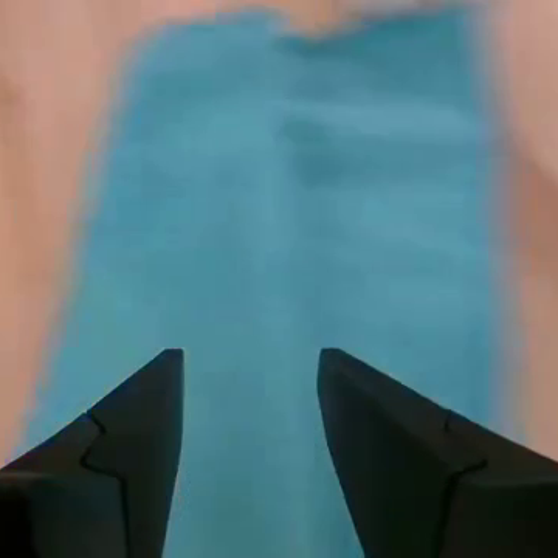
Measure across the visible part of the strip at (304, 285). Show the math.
Physical span ≈ 15.4 cm
Edge pixels: (72, 291), (500, 280)
Span in pixels = √((500 - 72)² + (291 - 280)²) = 428 px
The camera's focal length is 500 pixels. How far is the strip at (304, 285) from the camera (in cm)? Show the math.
Depth = focal length · physical span / span in pixels = 500 · 15.4 / 428 = 18.0 cm
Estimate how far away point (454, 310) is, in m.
0.166
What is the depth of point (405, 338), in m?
0.166
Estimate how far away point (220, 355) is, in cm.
17.6
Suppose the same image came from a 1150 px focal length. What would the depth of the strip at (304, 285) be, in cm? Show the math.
Depth = focal length · physical span / span in pixels = 1150 · 15.4 / 428 = 41.4 cm
